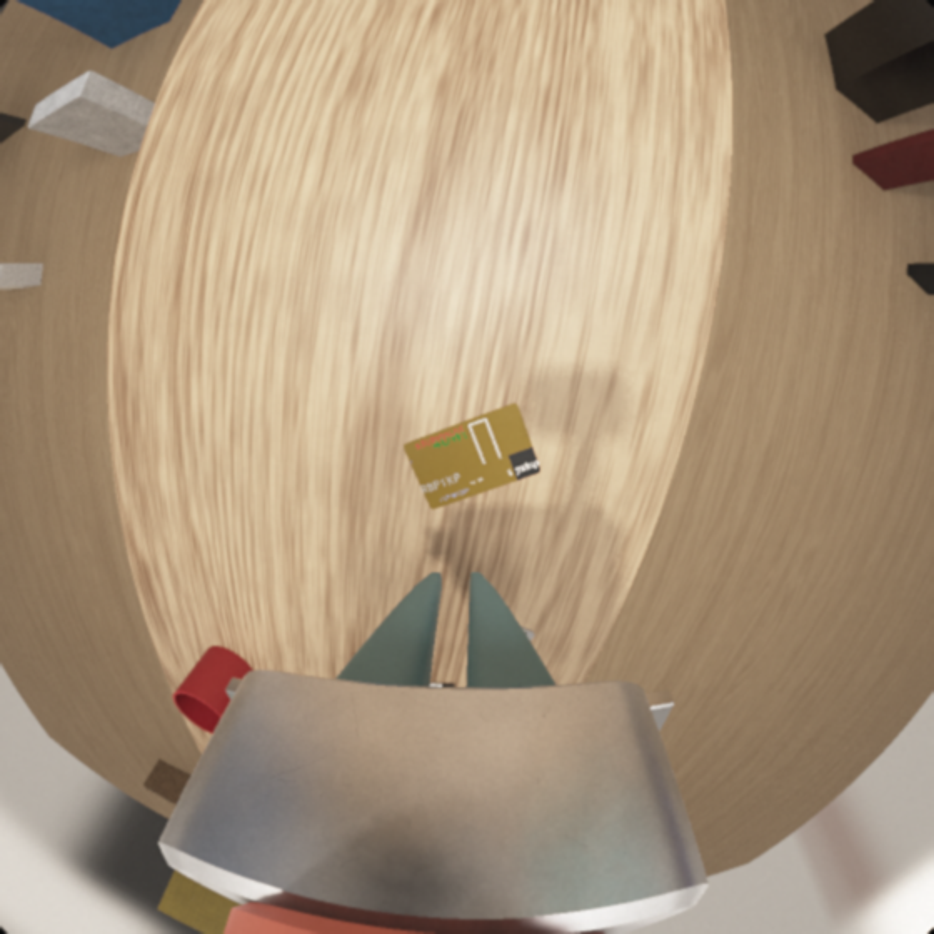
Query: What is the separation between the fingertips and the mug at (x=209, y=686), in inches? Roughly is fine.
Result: About 14 inches straight-line.
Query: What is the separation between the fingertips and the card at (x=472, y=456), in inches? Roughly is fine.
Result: About 5 inches straight-line.
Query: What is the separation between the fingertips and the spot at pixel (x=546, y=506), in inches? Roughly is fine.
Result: About 6 inches straight-line.
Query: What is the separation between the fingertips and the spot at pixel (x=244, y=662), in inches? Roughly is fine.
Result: About 14 inches straight-line.
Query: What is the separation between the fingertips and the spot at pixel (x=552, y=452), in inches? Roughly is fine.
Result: About 6 inches straight-line.
